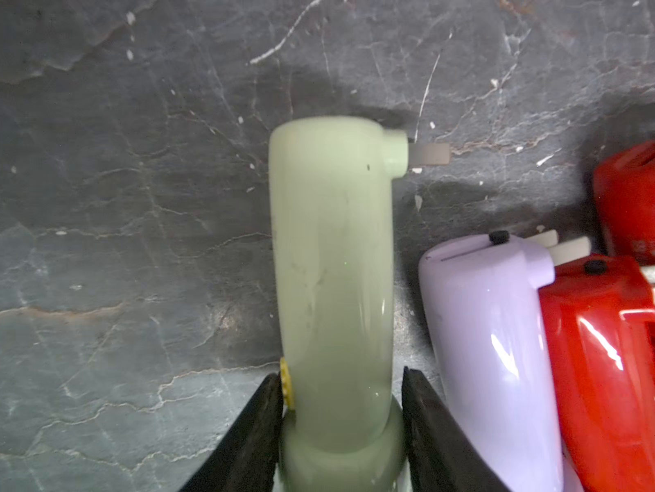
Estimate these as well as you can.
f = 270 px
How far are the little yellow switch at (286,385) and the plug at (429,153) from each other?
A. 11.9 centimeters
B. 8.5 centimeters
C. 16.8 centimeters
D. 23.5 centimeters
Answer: B
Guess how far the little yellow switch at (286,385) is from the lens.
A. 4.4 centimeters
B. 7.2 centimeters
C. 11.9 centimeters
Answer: B
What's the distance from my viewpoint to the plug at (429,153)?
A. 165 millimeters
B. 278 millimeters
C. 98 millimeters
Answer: C
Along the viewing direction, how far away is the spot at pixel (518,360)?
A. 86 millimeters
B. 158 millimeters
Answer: A
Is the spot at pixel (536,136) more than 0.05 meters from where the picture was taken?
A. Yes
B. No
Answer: A
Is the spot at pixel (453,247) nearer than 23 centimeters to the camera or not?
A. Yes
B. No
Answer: A
